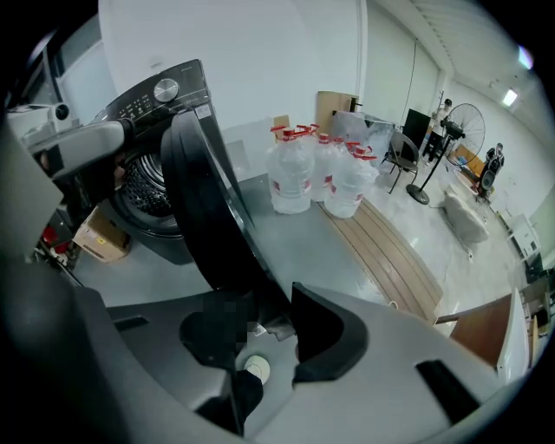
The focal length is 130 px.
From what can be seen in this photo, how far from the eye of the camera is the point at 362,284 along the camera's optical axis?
2.019 feet

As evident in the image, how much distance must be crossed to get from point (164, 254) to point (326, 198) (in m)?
1.22

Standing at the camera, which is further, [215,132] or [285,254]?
[285,254]

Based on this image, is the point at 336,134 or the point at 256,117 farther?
the point at 336,134

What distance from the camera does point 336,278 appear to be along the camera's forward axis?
0.64 m

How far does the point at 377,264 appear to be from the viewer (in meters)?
0.73

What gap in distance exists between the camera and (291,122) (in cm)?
115.4

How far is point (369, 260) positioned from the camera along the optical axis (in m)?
0.75

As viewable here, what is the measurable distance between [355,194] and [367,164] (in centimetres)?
20.7

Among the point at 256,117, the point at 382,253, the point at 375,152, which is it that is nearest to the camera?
the point at 382,253

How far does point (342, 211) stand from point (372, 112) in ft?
6.87

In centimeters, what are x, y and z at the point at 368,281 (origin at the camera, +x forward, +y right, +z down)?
(62.6, 50.9, 35.2)

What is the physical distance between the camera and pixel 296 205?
2.862 ft

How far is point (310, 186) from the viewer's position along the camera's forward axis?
2.670ft

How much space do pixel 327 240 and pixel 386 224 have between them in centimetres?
71.1

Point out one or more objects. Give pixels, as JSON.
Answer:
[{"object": "steel drum", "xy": [142, 186]}]

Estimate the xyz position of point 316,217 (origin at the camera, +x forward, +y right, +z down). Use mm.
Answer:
(904, 265, -22)

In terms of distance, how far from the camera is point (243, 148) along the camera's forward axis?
3.316 feet
